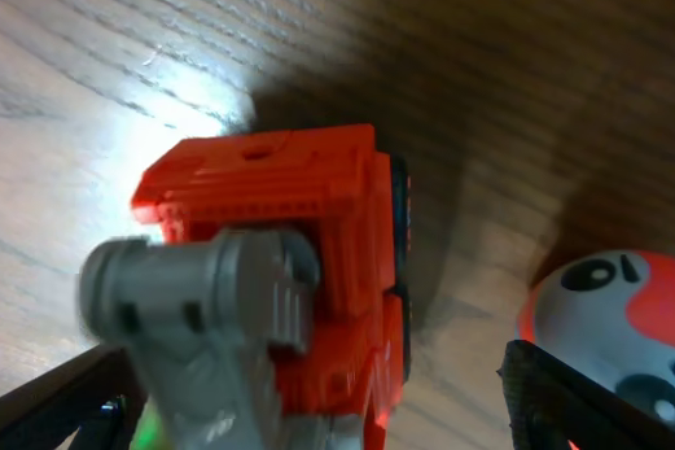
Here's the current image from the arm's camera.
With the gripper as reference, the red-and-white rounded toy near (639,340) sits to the right.
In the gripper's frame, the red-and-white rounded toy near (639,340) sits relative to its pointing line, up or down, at 9 mm up.
